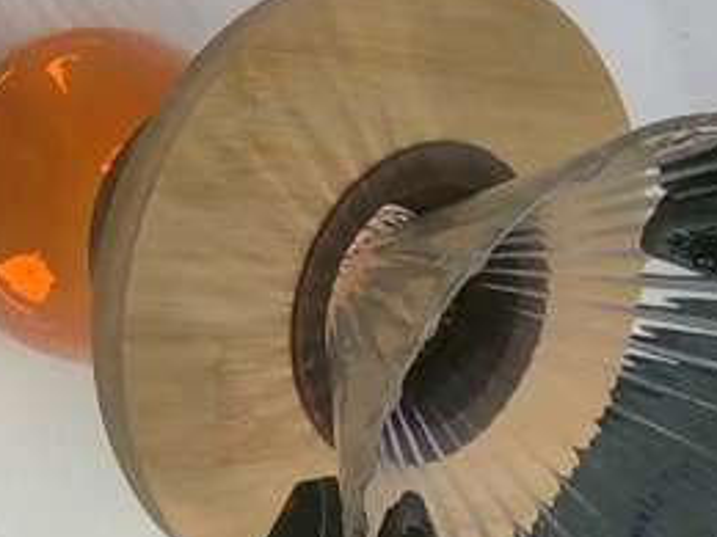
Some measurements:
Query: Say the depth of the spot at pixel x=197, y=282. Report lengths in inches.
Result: 6.5 inches, roughly.
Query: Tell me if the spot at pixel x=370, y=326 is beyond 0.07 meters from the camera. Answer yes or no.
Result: yes
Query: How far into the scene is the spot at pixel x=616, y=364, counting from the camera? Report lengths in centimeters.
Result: 19.5 centimeters or so.
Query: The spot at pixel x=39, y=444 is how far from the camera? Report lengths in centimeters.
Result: The spot at pixel x=39, y=444 sits about 30.3 centimeters away.
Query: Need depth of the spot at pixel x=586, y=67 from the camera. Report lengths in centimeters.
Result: Roughly 20.3 centimeters from the viewpoint.
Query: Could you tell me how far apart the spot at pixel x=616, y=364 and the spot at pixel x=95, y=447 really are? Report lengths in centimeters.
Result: It comes to 17.6 centimeters.
